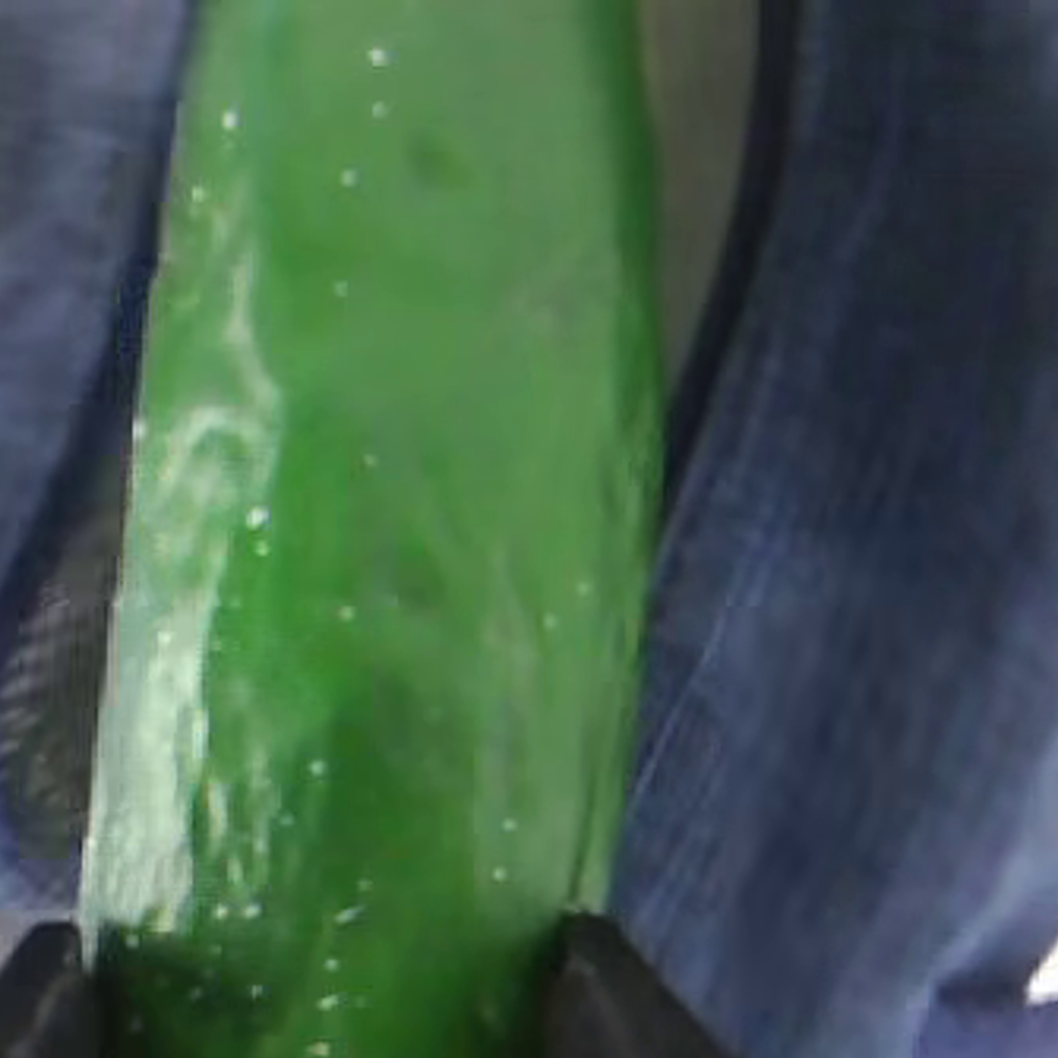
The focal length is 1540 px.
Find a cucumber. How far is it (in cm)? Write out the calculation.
Pixel: (374, 693)
Edge pixels: (102, 727), (623, 788)
Apparent size = sqrt((623 - 102)^2 + (788 - 727)^2) = 525 px
Real size ≈ 4.0 cm
Depth = focal length * real size / apparent size = 1540 * 4.0 / 525 = 11.7 cm
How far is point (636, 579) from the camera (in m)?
0.12
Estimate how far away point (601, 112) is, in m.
0.11
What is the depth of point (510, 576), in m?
0.11
